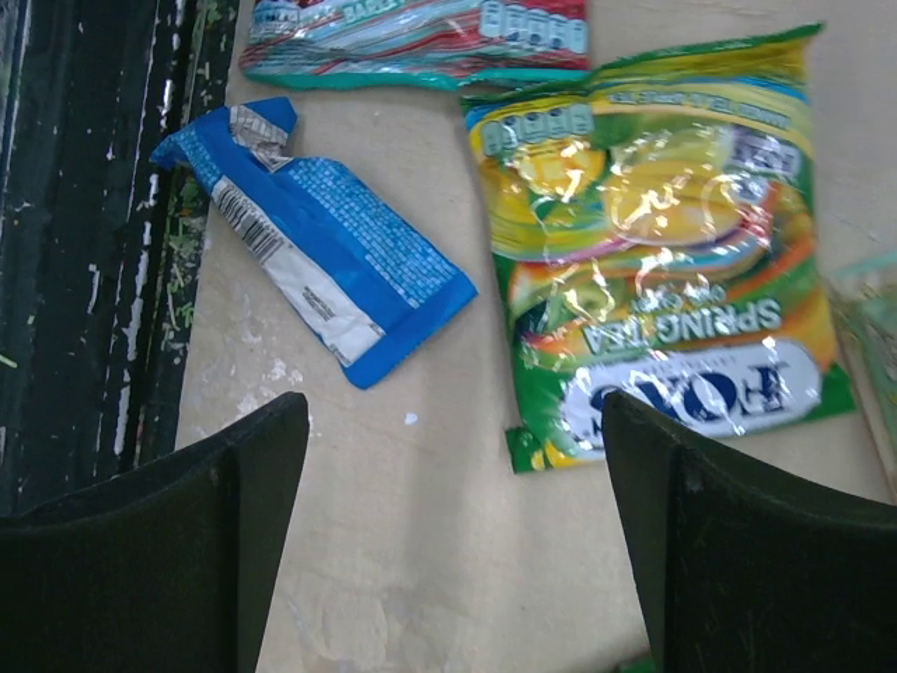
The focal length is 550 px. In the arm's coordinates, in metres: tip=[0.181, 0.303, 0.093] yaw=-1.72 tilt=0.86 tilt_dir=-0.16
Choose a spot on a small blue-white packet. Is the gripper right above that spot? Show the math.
Small blue-white packet: at (366, 281)
Spot straight below the gripper: (452, 375)
Offset right in the image ≈ -0.033 m
Offset up in the image ≈ 0.039 m
Image right, in the arm's axes = (cos(yaw), sin(yaw)) = (cos(-1.72), sin(-1.72)) = (-0.149, -0.989)
Image up, in the arm's axes = (-sin(yaw), cos(yaw)) = (0.989, -0.149)
Move = offset right · image right + offset up · image up = -0.033 · (-0.149, -0.989) + 0.039 · (0.989, -0.149) = (0.043, 0.027) m
New position = tip + move = (0.181, 0.303) + (0.043, 0.027) = (0.224, 0.330) m
Distance to move = √(0.043² + 0.027²) = 0.051 m
Lined up (within 0.02 m)? 0.051 ≥ 0.02, so no
